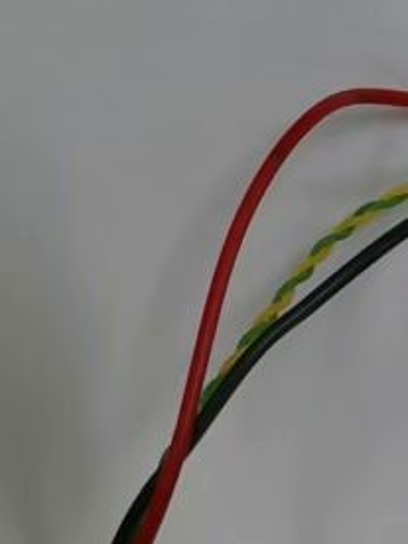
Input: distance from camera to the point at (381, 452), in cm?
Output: Maybe 12.6 centimeters.
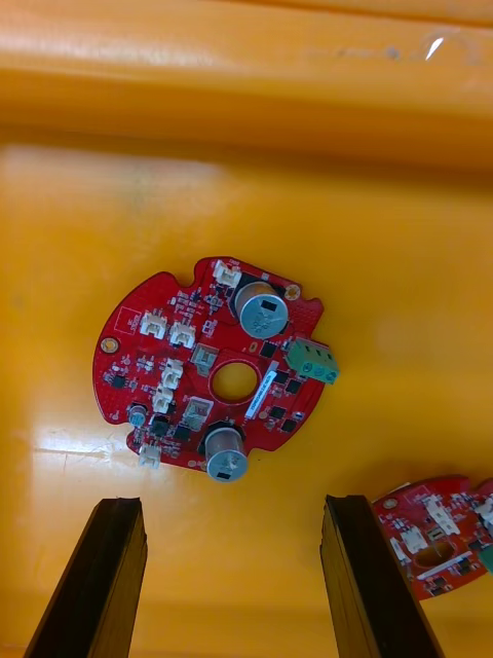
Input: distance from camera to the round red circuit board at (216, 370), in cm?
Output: Maybe 15.7 centimeters.
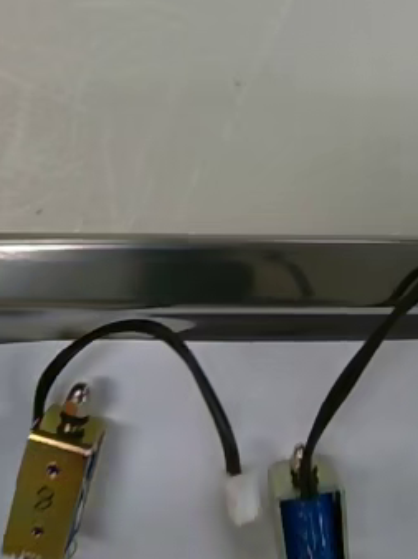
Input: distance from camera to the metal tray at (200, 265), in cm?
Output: Maybe 11.8 centimeters.
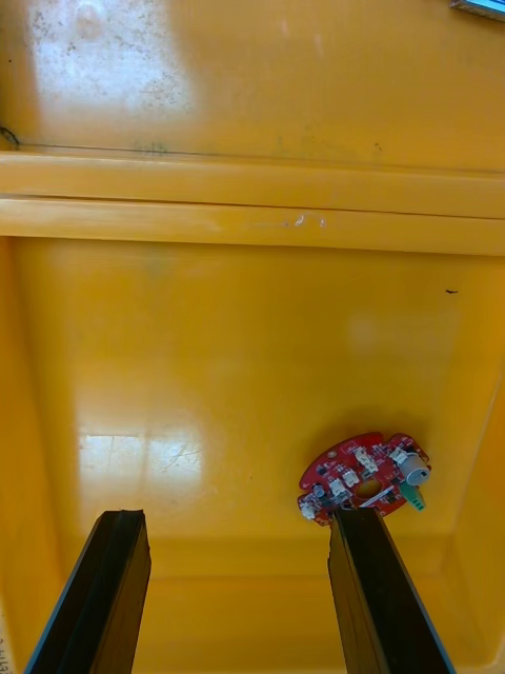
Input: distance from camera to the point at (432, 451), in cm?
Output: Maybe 29.0 centimeters.
